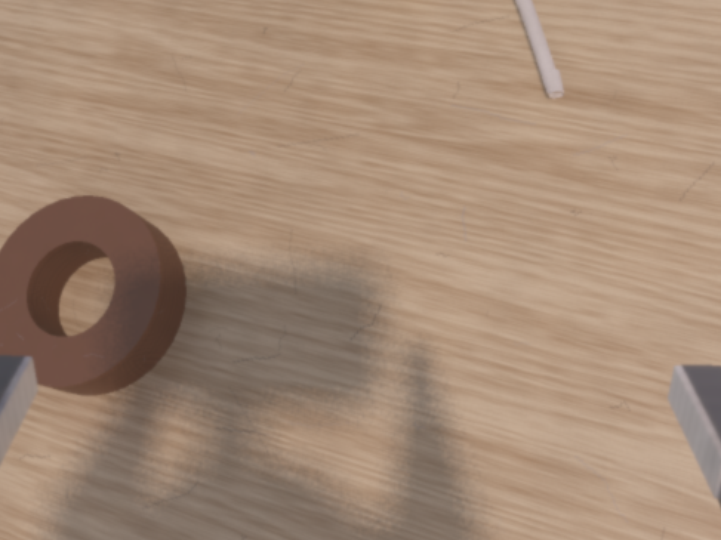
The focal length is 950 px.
Query: I'm trying to figure out if point (335, 437) or point (73, 108) is closer to the camera. Which? Tell me briefly.
Result: Point (335, 437), by the look of it.
Query: Report the depth value at point (213, 235). No need to be exact. Tell me briefly.
Result: The depth is 321 mm.
Query: Camera distance of point (19, 456)? No need to be exact. Tell me briefly.
Result: Somewhere near 318 mm.
Query: Let me know the depth of point (480, 296). No need to be exact. Tell me briefly.
Result: The camera is 291 mm from point (480, 296).
Query: What depth would a depth sensor at the camera report for point (601, 363)? No need to be exact. Tell me briefly.
Result: About 276 mm from the camera.
Query: Please tell me the depth of point (261, 493) as seen from the camera. No need to be exact. Tell me briefly.
Result: Maybe 293 mm.
Query: Quick check: how far is point (335, 437) from point (213, 235)? No need to be exact. Tell me briefly.
Result: Estimated: 81 mm.
